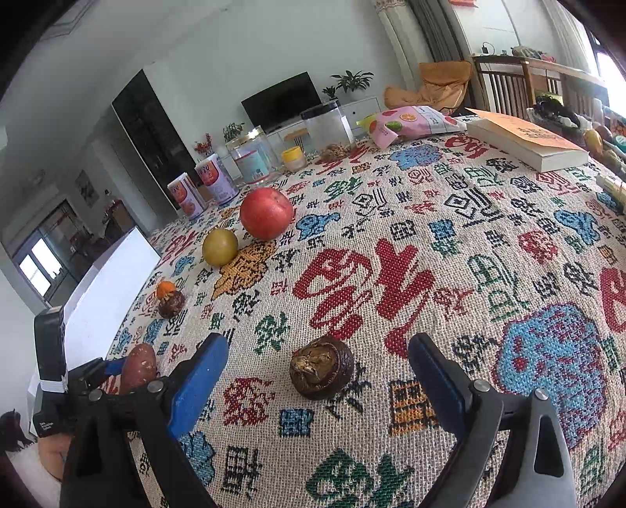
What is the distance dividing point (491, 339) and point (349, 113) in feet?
9.132

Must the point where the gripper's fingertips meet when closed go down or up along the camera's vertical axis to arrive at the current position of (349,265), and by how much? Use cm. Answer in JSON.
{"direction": "up", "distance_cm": 3.9}

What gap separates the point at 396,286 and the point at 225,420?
0.168 metres

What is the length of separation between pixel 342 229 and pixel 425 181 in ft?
0.443

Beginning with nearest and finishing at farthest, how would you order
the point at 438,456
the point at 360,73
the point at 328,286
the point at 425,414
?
the point at 438,456 → the point at 425,414 → the point at 328,286 → the point at 360,73

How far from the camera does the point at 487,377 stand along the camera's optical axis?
0.336ft

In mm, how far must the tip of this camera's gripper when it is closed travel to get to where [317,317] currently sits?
59

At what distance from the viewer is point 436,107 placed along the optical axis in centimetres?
126.0

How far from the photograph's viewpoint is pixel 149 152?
2.538m

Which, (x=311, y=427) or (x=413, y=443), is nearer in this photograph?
(x=413, y=443)

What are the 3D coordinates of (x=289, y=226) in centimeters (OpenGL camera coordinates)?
(-3.6, 5.6, -31.5)

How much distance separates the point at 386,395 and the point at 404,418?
0.019m

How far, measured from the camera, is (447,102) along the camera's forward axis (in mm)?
1216

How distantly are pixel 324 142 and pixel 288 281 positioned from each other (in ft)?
1.112

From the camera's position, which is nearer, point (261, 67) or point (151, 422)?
point (151, 422)

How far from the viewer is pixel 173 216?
3453 mm

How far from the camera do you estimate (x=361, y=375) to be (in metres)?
0.140

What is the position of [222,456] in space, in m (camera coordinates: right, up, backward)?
(-0.067, -0.134, -0.124)

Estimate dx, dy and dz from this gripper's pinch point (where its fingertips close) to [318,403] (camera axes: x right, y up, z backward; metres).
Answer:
(0.000, -0.049, -0.007)

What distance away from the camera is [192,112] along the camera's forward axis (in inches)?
91.90

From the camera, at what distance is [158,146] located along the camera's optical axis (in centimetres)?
249.7

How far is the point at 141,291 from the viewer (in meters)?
0.399

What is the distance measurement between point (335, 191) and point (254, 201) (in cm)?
12.7

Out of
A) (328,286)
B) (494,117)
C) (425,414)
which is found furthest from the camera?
(494,117)

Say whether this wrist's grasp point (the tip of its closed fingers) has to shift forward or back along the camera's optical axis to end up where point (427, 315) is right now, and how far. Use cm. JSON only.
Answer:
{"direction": "forward", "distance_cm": 2.1}

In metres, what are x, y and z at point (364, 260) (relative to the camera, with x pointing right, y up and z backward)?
(0.043, 0.008, -0.213)

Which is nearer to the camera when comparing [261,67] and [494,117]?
[494,117]
